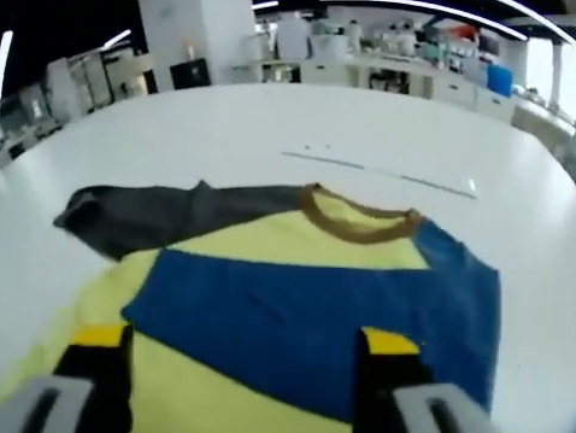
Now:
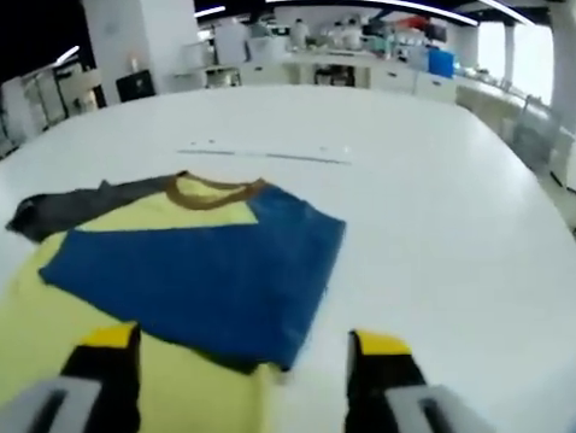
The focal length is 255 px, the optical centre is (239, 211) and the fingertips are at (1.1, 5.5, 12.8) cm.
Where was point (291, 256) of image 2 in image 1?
[470, 313]
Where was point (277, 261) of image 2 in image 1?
[459, 320]
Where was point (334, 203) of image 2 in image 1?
[478, 244]
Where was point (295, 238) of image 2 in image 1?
[468, 290]
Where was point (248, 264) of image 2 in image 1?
[433, 324]
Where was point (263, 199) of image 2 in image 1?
[425, 237]
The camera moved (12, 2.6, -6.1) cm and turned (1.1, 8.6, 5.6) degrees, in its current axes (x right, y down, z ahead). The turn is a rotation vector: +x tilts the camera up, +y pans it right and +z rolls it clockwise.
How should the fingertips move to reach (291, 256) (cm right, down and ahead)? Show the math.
Match in image 1: (470, 313)
Lens distortion: too large to triangulate
Estimated depth ≈ 20.8 cm
Right of the camera = (x − centre x) × depth ÷ focal length = (291 − 239) × 20.8 ÷ 255 = 4.2 cm
Down from the camera = (y − centre y) × depth ÷ focal length = (256 − 211) × 20.8 ÷ 255 = 3.7 cm
Offset = (right, down, depth) − fingertips = (4.2, 3.7, 20.8) − (1.1, 5.5, 12.8) = (3.1, -1.8, 8.0) cm
Between the fingers? no
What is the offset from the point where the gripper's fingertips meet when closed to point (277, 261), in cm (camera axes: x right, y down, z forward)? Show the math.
Match in image 1: (459, 320)
Lens distortion: too large to triangulate
Estimated depth ≈ 20.7 cm
Right of the camera = (x − centre x) × depth ÷ focal length = (277 − 239) × 20.7 ÷ 255 = 3.1 cm
Down from the camera = (y − centre y) × depth ÷ focal length = (261 − 211) × 20.7 ÷ 255 = 4.1 cm
Offset = (right, down, depth) − fingertips = (3.1, 4.1, 20.7) − (1.1, 5.5, 12.8) = (2.0, -1.4, 7.9) cm
Between the fingers? no
